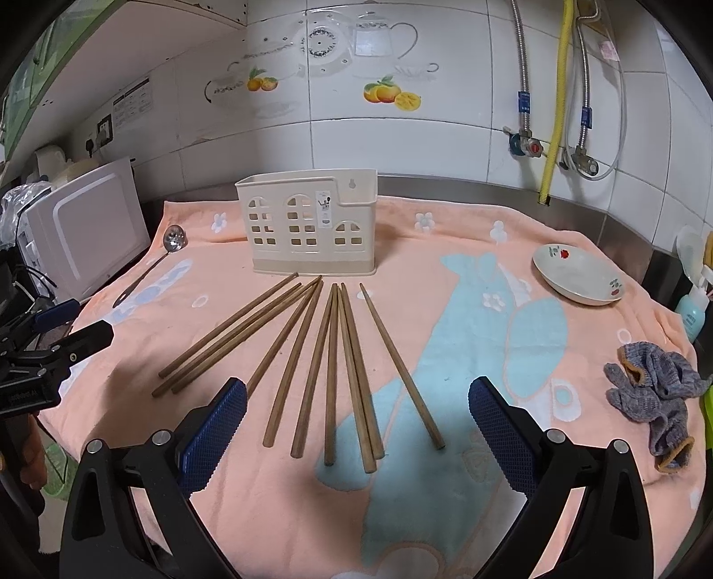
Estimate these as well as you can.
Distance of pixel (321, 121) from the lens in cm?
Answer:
42.0cm
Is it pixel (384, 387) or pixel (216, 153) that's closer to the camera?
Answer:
Pixel (384, 387)
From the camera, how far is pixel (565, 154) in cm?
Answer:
35.1cm
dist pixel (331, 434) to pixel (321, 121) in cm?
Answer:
49.1cm
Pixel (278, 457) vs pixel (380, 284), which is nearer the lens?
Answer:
Pixel (278, 457)
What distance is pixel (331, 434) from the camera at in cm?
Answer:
19.8cm
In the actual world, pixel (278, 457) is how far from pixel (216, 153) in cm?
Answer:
57.8cm
